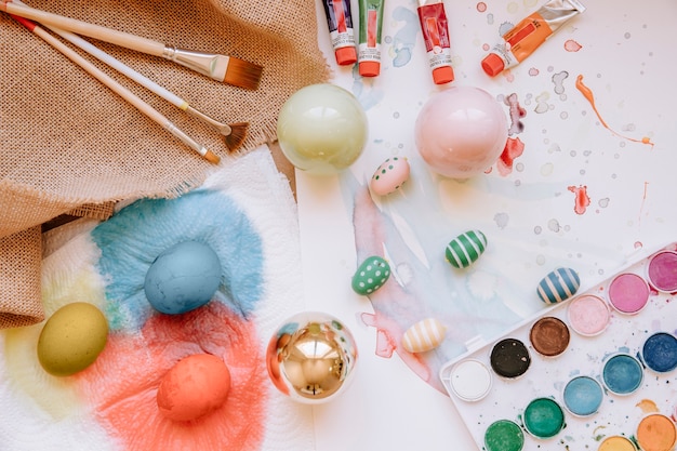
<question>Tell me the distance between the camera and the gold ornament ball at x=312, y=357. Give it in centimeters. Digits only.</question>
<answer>69.1</answer>
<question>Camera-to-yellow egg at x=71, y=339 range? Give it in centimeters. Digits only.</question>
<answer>71.5</answer>
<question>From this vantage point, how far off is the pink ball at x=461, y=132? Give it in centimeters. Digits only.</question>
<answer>70.2</answer>
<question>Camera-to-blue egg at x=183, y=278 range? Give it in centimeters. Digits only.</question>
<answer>70.9</answer>
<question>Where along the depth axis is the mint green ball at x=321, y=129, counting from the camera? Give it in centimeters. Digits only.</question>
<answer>70.2</answer>
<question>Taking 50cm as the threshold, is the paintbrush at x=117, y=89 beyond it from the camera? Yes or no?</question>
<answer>Yes</answer>
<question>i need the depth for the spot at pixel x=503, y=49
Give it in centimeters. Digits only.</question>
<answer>76.1</answer>
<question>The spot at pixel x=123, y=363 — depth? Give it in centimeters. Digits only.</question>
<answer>74.6</answer>
